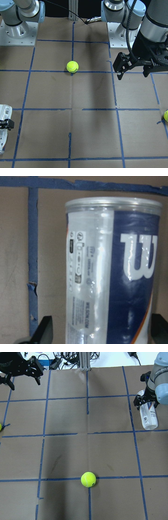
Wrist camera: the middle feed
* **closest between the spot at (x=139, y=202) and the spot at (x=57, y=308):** The spot at (x=139, y=202)
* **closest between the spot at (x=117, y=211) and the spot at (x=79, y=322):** The spot at (x=117, y=211)
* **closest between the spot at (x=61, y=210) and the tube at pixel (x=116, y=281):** The tube at pixel (x=116, y=281)
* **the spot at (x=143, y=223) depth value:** 10 centimeters
